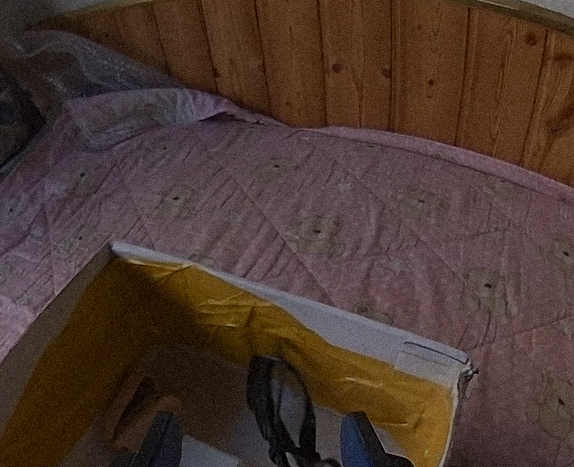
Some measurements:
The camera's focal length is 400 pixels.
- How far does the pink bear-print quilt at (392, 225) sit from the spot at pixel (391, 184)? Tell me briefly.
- Around 71 mm.
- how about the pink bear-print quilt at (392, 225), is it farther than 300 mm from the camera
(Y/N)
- Y
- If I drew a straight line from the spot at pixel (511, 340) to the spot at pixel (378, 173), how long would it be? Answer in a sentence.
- I get 256 mm.
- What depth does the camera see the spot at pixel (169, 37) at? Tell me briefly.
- Somewhere near 583 mm.
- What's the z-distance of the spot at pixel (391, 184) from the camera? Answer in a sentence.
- The depth is 465 mm.
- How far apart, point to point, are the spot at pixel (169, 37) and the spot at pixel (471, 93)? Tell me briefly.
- Somewhere around 454 mm.
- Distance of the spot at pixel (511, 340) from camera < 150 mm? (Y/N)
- N
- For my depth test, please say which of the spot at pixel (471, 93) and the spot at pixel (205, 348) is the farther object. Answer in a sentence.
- The more distant is the spot at pixel (471, 93).
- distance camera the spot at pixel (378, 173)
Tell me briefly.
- Approximately 484 mm.
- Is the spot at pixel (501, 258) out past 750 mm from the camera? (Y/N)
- N
